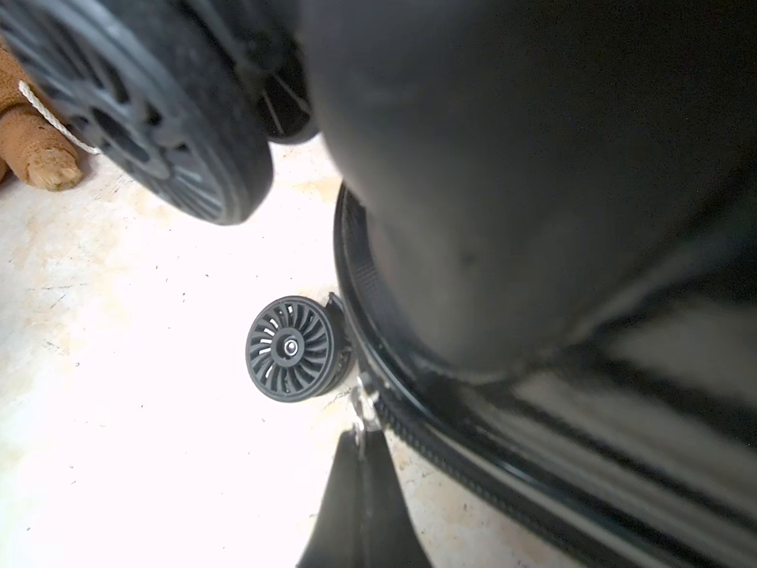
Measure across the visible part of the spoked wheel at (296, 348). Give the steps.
True size ≈ 5.7 cm
Endpoints: (285, 297), (308, 397)
Apparent size = √((308 − 285)² + (397 − 297)²) = 103 px
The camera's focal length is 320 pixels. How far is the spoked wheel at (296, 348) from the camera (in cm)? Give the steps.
Distance = focal length × true size / apparent size = 320 × 5.7 / 103 = 17.7 cm
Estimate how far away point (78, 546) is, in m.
0.178
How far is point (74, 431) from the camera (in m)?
0.205
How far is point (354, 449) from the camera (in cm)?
8.7
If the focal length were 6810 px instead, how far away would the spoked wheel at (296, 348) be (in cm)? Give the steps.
Distance = focal length × true size / apparent size = 6810 × 5.7 / 103 = 376.9 cm
